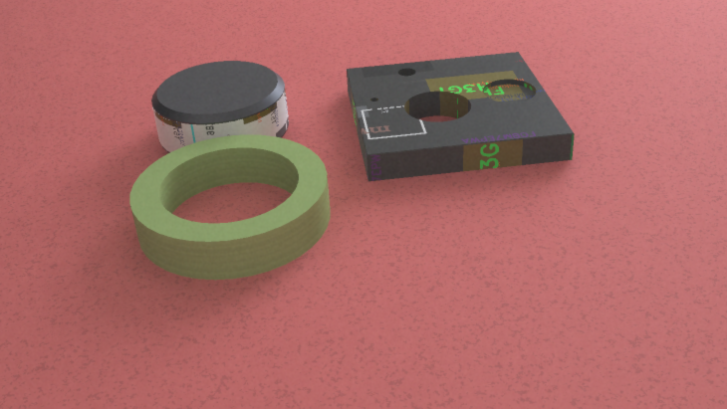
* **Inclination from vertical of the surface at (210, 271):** 0°
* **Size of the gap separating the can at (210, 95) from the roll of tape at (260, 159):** 0.6 cm
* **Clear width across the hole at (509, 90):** 3.4 cm
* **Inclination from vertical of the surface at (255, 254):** 0°
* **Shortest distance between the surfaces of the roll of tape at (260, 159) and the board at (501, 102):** 2.8 cm
